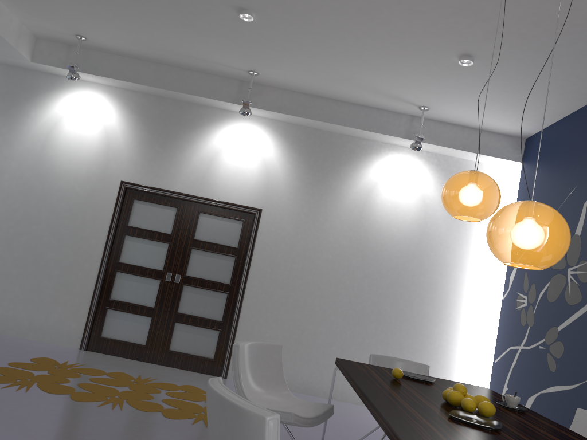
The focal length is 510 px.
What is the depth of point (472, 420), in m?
2.340
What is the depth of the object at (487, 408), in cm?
253.1
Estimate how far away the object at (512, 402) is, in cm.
297.2
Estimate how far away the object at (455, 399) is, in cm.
265.9
